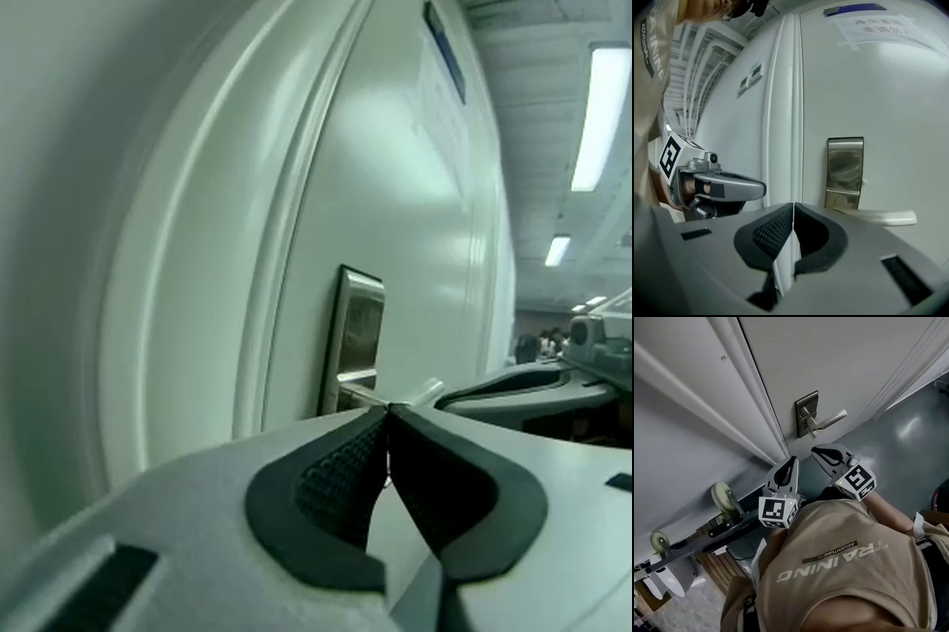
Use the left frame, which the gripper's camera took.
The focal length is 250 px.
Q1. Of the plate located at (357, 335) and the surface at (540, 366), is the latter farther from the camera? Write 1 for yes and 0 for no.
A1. 0

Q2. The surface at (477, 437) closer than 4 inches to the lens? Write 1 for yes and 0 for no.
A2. 1

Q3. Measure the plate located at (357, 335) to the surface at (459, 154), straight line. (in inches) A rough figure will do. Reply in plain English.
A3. Around 21 inches, point to point.

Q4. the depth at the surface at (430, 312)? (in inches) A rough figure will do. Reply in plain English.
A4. I'd estimate 16 inches.

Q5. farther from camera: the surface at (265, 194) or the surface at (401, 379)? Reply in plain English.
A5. It's the surface at (401, 379).

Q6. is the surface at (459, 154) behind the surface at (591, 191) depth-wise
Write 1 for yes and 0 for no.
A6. 0

